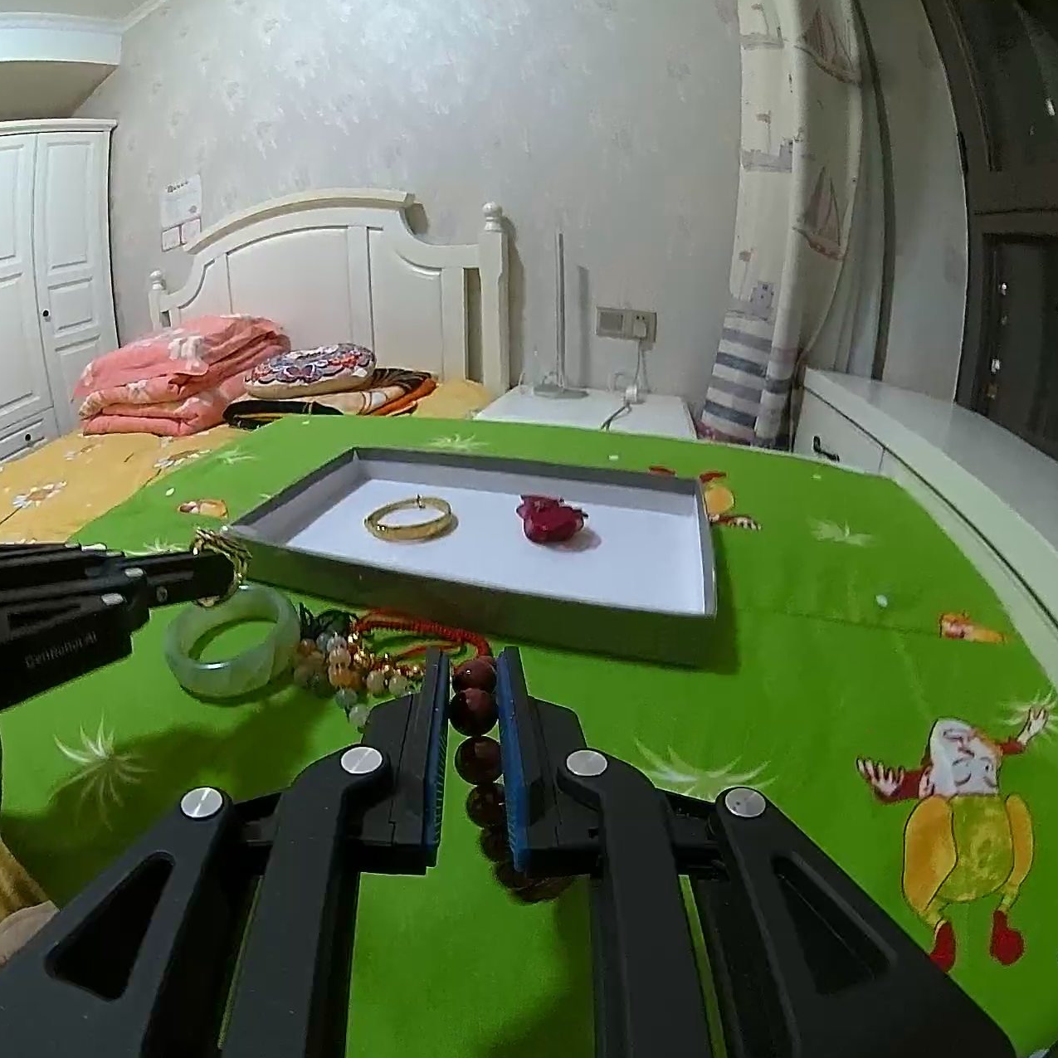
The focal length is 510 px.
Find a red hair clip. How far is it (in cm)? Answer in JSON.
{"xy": [551, 519], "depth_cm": 32.6}
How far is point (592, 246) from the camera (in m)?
1.251
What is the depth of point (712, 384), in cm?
107.4
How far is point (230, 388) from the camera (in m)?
1.366
